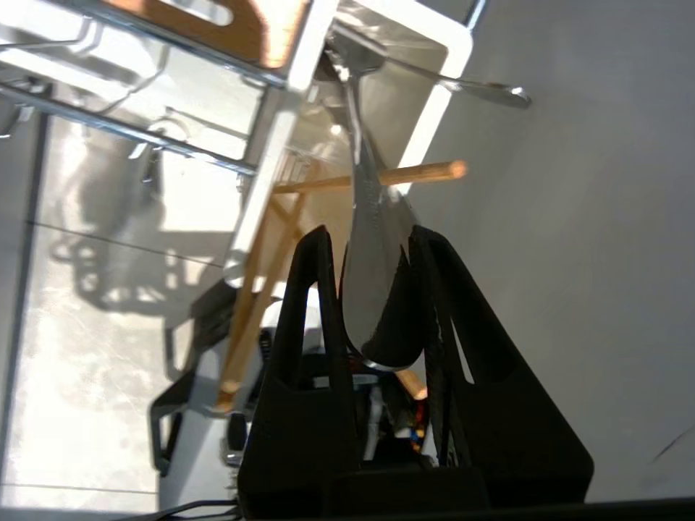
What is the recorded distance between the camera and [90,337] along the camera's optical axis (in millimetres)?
868

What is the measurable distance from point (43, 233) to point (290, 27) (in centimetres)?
73.9

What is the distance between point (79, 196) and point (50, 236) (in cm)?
9.3

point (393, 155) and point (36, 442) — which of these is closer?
point (393, 155)

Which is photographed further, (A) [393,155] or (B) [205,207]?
(B) [205,207]

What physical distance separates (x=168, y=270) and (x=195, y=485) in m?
0.371

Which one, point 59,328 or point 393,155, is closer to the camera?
point 393,155

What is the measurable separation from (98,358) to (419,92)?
0.881 m

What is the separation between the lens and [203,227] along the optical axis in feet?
2.691

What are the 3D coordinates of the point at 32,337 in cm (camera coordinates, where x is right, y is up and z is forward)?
(-58.2, -14.2, 84.2)

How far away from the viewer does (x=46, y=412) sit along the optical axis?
3.000 feet

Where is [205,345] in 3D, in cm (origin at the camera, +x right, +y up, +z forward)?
(-21.2, -12.5, 68.2)

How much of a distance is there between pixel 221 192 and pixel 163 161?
0.340ft

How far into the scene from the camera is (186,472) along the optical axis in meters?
0.743

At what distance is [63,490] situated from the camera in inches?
39.58

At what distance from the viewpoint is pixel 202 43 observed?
208 millimetres

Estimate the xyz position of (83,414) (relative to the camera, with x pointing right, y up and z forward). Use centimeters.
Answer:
(-54.3, -31.5, 93.6)

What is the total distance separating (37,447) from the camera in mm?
943

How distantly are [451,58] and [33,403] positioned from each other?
3.360 ft

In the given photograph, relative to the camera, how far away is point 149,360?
918mm

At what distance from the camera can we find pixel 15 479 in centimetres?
96.5
